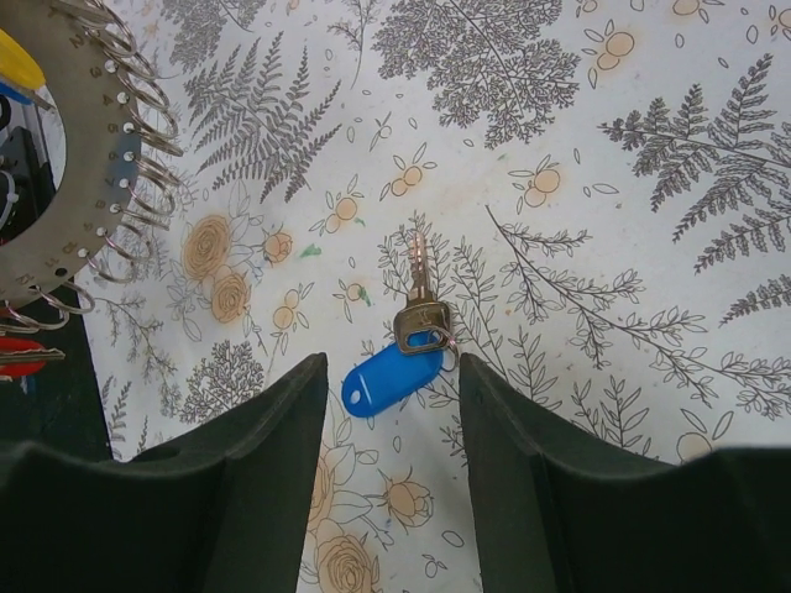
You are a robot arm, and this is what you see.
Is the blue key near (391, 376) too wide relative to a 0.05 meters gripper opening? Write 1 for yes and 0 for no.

0

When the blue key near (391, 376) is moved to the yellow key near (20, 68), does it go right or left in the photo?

left

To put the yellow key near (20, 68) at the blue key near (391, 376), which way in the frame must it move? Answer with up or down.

down

